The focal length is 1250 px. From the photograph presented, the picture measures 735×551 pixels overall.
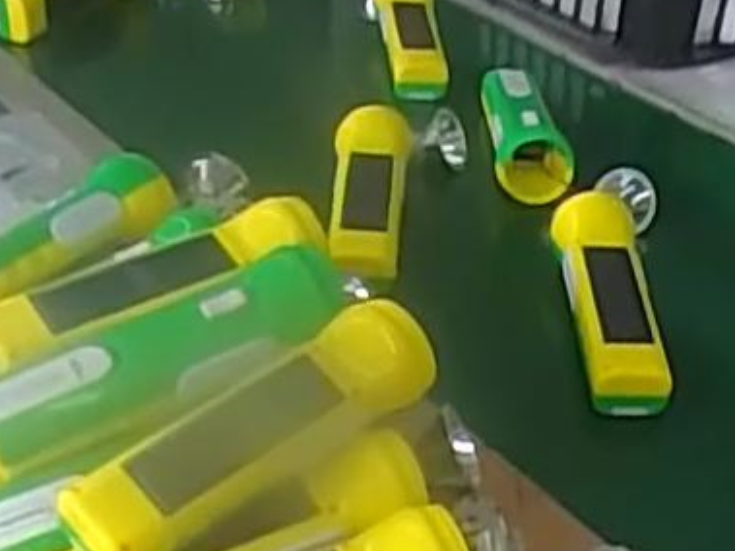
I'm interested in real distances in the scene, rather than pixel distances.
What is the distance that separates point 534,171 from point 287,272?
0.330 m

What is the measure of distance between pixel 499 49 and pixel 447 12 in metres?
0.059

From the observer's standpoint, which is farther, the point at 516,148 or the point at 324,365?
the point at 516,148

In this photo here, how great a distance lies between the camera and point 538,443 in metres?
0.809

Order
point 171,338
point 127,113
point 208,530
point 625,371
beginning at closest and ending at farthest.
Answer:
point 208,530 → point 171,338 → point 625,371 → point 127,113

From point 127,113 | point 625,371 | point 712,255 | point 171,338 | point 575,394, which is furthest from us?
point 127,113

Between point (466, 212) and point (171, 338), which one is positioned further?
point (466, 212)

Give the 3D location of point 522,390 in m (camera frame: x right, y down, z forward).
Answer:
(0.103, 0.077, 0.821)

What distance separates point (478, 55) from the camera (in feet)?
3.827

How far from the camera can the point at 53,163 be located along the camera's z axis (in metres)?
0.820

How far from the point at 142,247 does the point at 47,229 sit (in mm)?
67

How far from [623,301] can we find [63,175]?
36.3 cm

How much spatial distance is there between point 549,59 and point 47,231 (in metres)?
0.583

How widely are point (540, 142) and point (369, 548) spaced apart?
426mm

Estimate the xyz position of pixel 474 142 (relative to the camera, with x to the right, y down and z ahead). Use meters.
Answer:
(0.077, -0.095, 0.890)

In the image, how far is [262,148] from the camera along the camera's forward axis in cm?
131.6

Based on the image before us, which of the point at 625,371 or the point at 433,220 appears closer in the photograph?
the point at 625,371

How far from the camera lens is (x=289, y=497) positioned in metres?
0.515

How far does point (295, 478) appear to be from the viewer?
0.515 metres

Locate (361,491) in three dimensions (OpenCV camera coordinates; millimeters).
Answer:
(-2, 89, 514)

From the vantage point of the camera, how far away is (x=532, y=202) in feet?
2.838

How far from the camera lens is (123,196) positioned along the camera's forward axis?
72.0cm

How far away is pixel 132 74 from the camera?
1.206 metres
